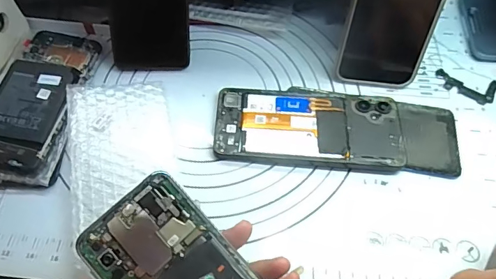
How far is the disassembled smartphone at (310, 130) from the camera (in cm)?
38.5
